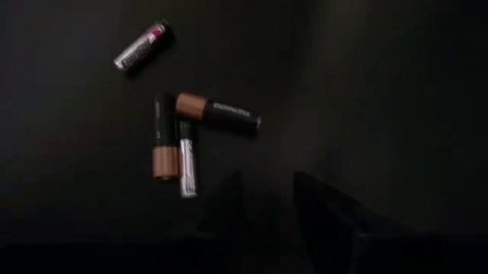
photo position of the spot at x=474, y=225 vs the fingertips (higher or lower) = lower
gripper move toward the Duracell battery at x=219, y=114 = left by 2.6 cm, then up by 2.0 cm, then forward by 4.1 cm
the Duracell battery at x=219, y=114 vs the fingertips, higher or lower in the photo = higher
